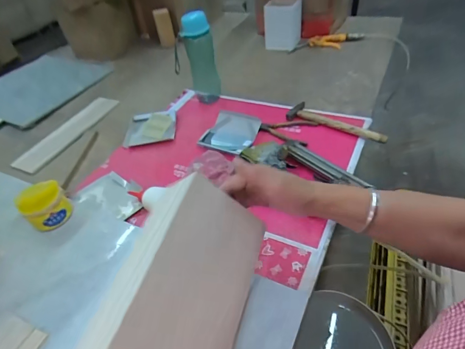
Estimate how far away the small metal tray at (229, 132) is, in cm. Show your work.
Edges: (197, 143), (261, 120)
True size across the view ~ 17.0 cm
Size in the image = sqrt((261 - 197)**2 + (143 - 120)**2) = 68 px
Focal length ~ 310 px
Distance = focal length * true size / size in the image = 310 * 17.0 / 68 = 77.5 cm
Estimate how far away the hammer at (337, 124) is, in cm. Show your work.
Edges: (287, 112), (387, 136)
True size across the view ~ 25.2 cm
Size in the image = sqrt((387 - 287)**2 + (136 - 112)**2) = 103 px
Distance = focal length * true size / size in the image = 310 * 25.2 / 103 = 75.8 cm
